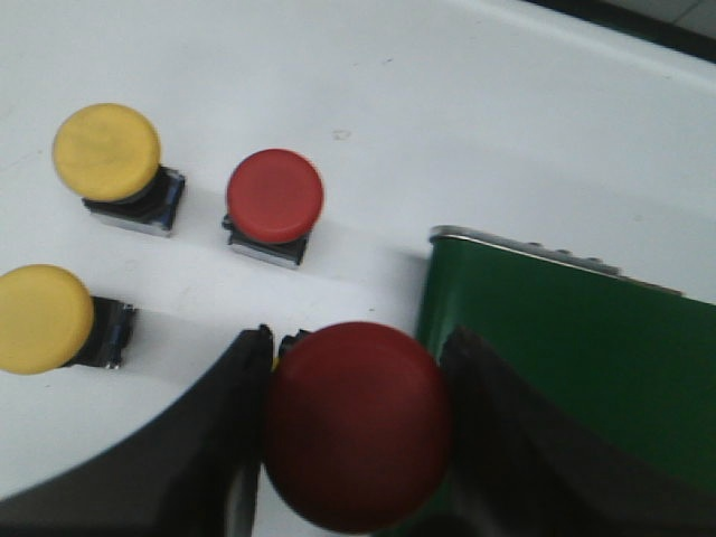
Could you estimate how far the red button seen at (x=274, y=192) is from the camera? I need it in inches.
8.3 in
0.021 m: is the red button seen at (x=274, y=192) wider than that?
Yes
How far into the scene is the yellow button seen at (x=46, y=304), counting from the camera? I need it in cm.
19.0 cm
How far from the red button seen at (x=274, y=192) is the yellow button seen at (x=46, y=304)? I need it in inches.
3.5 in
